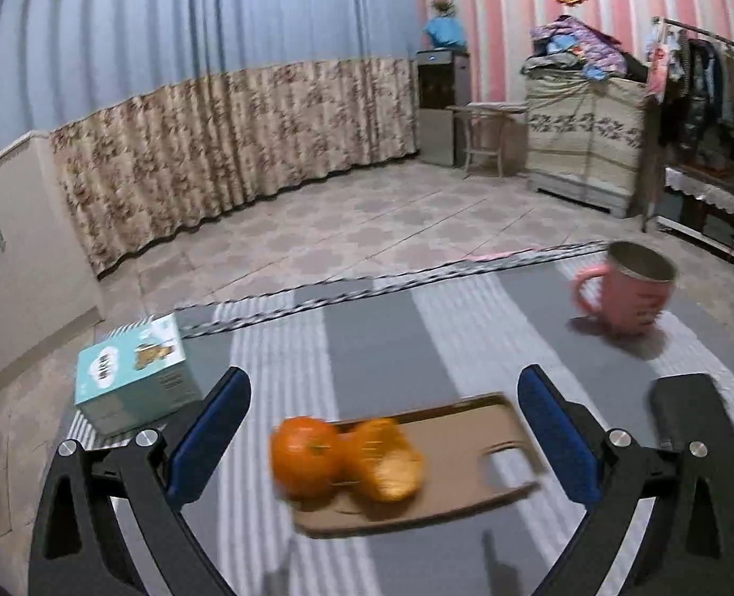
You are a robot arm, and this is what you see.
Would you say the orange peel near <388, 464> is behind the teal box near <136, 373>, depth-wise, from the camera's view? No
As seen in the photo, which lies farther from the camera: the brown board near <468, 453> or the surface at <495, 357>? The surface at <495, 357>
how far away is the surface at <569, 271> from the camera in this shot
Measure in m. About 0.323m
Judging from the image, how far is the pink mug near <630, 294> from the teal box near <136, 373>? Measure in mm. About 395mm
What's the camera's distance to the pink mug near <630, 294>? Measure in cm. About 20.7cm
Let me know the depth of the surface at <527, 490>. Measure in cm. About 15.4cm
